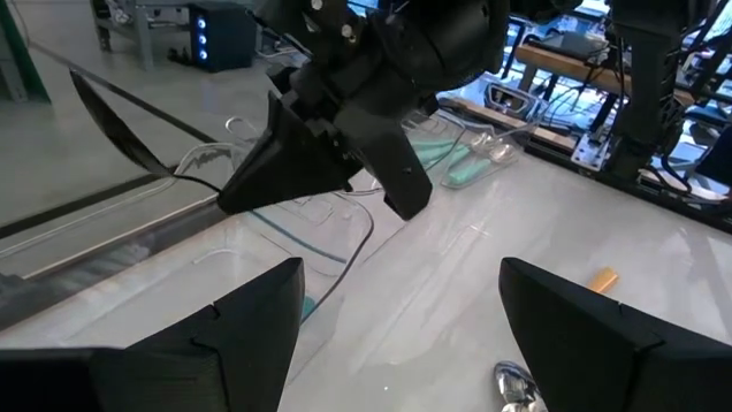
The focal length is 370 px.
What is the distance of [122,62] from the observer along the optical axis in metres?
2.87

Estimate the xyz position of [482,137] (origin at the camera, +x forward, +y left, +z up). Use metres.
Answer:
(0.625, -0.196, 0.115)

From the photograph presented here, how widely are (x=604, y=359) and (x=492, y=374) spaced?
0.881 ft

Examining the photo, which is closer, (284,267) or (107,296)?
(284,267)

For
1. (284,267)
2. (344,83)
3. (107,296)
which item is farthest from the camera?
(107,296)

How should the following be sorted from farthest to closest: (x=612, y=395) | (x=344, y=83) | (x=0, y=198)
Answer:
1. (x=0, y=198)
2. (x=344, y=83)
3. (x=612, y=395)

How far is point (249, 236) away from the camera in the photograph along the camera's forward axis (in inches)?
15.24

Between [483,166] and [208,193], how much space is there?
0.41 meters

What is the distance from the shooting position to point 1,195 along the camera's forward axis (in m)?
1.52

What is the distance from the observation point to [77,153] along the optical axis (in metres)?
1.84

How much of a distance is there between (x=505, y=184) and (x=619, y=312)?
538 mm

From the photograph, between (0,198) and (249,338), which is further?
(0,198)

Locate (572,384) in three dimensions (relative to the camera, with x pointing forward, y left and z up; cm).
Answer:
(7.4, -4.2, -3.6)

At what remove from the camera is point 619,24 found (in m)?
0.42

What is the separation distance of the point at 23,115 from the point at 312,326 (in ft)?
8.45

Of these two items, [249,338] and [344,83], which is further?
[344,83]

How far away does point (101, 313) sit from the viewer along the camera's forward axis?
29.0 centimetres

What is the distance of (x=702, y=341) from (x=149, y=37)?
3.50 metres

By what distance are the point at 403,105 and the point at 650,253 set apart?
0.47m

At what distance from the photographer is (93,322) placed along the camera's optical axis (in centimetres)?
28.3

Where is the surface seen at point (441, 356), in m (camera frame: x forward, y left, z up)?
(0.308, -0.063, -0.125)

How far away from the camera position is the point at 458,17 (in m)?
0.20

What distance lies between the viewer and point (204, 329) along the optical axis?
0.210ft
